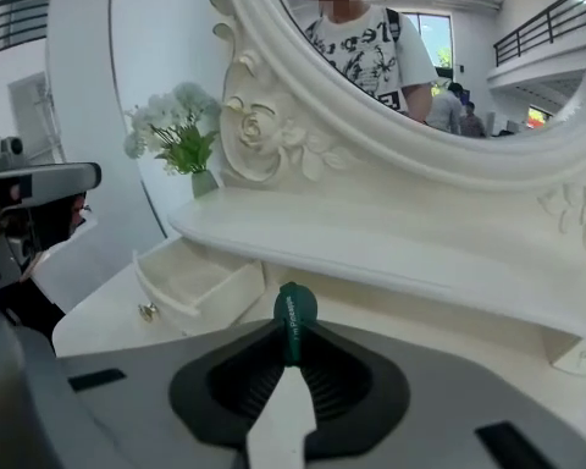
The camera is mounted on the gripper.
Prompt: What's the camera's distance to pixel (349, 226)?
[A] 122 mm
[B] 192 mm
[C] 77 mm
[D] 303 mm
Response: B

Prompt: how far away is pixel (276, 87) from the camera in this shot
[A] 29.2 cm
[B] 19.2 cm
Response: B

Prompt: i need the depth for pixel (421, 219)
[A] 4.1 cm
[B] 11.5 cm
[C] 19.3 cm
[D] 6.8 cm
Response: C

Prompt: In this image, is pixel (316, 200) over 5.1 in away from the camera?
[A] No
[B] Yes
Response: B

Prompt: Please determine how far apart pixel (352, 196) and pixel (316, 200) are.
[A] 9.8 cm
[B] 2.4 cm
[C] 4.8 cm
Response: C

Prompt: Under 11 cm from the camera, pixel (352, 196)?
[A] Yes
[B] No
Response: B

